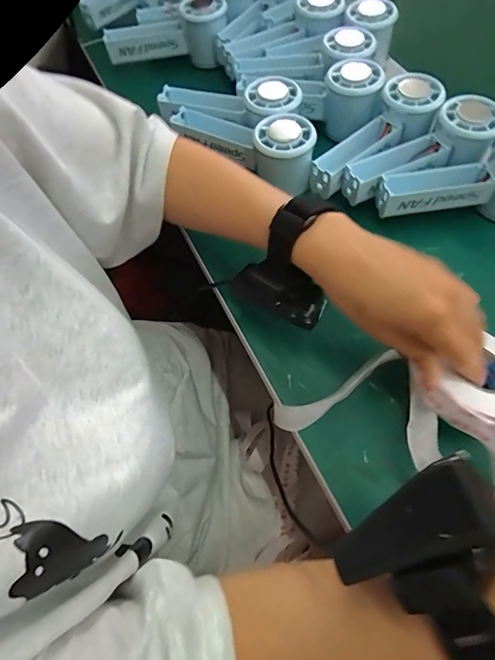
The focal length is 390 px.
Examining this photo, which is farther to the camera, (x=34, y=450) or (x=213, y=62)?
(x=213, y=62)

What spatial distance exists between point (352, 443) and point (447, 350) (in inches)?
3.76

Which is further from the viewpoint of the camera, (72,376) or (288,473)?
(288,473)

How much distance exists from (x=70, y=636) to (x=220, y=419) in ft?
0.937

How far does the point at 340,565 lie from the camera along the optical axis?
167mm

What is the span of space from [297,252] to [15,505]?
0.210m

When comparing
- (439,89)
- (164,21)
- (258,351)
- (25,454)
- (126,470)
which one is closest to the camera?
(25,454)

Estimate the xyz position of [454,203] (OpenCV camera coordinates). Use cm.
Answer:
(18.9, -11.4, 35.4)

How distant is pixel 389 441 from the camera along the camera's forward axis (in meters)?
0.281

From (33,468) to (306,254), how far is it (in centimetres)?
20.0

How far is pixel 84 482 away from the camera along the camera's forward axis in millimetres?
204

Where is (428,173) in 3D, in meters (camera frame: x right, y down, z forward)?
(0.164, -0.141, 0.352)

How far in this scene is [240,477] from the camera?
0.436 meters

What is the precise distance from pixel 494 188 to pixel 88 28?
550mm

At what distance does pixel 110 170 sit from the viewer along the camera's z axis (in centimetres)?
30.0

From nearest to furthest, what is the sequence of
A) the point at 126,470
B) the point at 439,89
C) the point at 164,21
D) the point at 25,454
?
the point at 25,454, the point at 126,470, the point at 439,89, the point at 164,21

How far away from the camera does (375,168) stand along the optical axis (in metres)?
0.359

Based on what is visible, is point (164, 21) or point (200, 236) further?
point (164, 21)

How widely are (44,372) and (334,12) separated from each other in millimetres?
498

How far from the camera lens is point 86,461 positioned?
21.2 cm

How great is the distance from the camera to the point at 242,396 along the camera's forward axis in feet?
1.615

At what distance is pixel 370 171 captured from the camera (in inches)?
13.94

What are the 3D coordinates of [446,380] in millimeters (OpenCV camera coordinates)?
(131, 34, 253)
